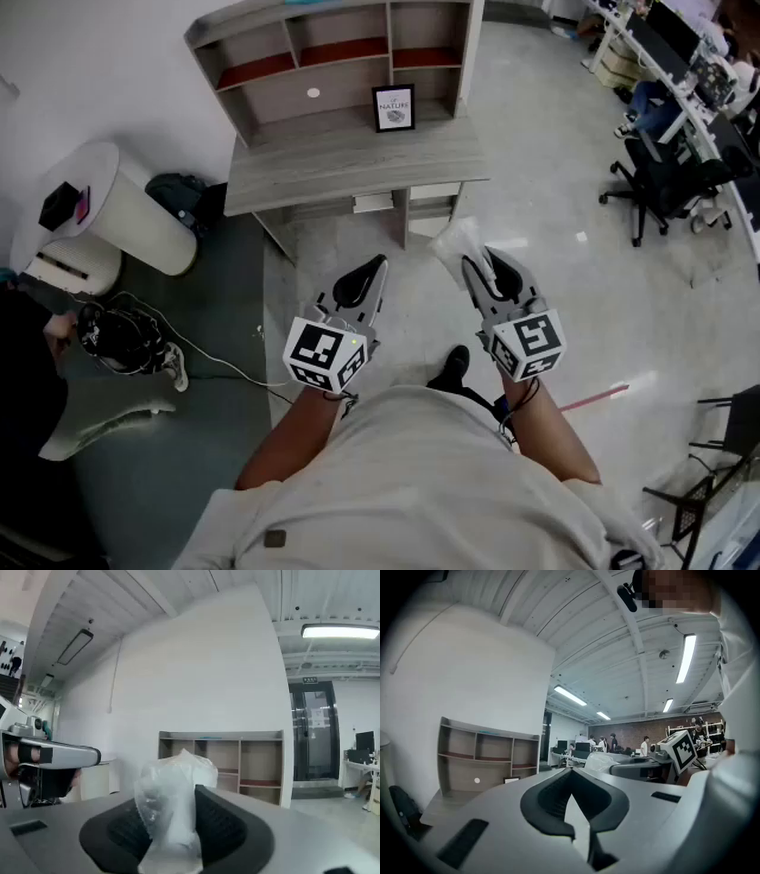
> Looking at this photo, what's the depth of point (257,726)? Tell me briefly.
Looking through the camera, point (257,726) is about 90 centimeters away.
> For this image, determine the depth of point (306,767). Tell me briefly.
From the lens, point (306,767) is about 268 centimeters away.
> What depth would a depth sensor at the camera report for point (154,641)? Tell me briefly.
The photo places point (154,641) at a depth of 149 centimeters.
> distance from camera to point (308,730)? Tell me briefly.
The photo places point (308,730) at a depth of 277 centimeters.
